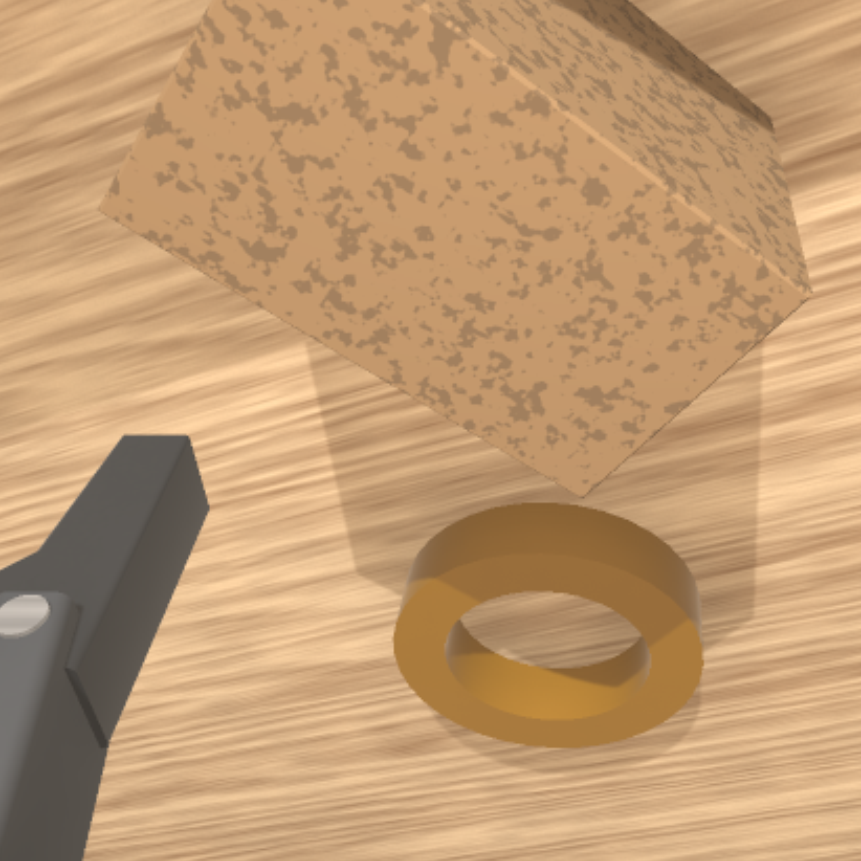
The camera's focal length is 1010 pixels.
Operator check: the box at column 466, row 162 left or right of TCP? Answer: left
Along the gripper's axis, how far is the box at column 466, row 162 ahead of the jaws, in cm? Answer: 8.3
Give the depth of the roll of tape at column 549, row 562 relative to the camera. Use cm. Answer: 34.1
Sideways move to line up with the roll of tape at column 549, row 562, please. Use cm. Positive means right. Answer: -1.0
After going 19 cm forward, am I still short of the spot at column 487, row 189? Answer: no
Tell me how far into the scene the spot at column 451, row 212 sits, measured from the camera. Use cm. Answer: 19.1
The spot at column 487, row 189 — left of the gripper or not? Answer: yes
